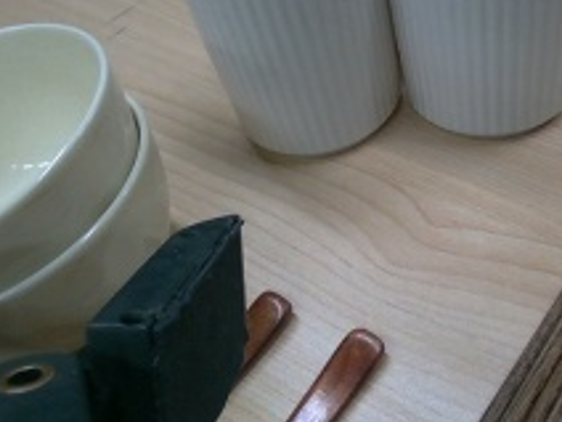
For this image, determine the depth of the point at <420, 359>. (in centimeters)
Roughly 19.8 centimeters.
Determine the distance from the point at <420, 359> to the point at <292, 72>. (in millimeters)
Roughly 125 millimeters.
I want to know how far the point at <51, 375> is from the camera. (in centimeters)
Roughly 6.9 centimeters.
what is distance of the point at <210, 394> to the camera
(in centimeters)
Roughly 8.3 centimeters.
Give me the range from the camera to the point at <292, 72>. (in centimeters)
Roughly 24.1 centimeters.
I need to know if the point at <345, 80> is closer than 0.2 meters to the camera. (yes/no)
No.
